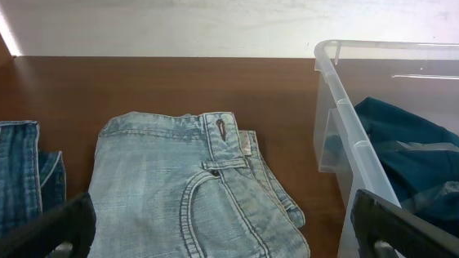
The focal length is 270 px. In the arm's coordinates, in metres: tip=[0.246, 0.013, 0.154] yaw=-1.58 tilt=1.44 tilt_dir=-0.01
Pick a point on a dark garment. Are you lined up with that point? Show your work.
Dark garment: pixel (13, 173)
Going straight down, the gripper lands: below the image
Offset right in the image ≈ -0.213 m
Offset up in the image ≈ 0.123 m
Image right, in the arm's axes = (cos(yaw), sin(yaw)) = (cos(-1.58), sin(-1.58)) = (-0.009, -1.000)
Image up, in the arm's axes = (-sin(yaw), cos(yaw)) = (1.000, -0.009)
Move = offset right × image right + offset up × image up = -0.213 × (-0.009, -1.000) + 0.123 × (1.000, -0.009) = (0.125, 0.212) m
Target = tip + move = (0.246, 0.013) + (0.125, 0.212) = (0.371, 0.225) m
Distance to move = √(0.125² + 0.212²) = 0.246 m
Lined up (within 0.02 m)? 0.246 ≥ 0.02, so no
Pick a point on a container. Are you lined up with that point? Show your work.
Container: pixel (425, 77)
Going straight down, the gripper lands: below the image
Offset right in the image ≈ 0.242 m
Offset up in the image ≈ 0.229 m
Image right, in the arm's axes = (cos(yaw), sin(yaw)) = (cos(-1.58), sin(-1.58)) = (-0.009, -1.000)
Image up, in the arm's axes = (-sin(yaw), cos(yaw)) = (1.000, -0.009)
Move = offset right × image right + offset up × image up = 0.242 × (-0.009, -1.000) + 0.229 × (1.000, -0.009) = (0.227, -0.244) m
Target = tip + move = (0.246, 0.013) + (0.227, -0.244) = (0.473, -0.231) m
Distance to move = √(0.227² + (-0.244)²) = 0.333 m
Lined up (within 0.02 m)? 0.333 ≥ 0.02, so no
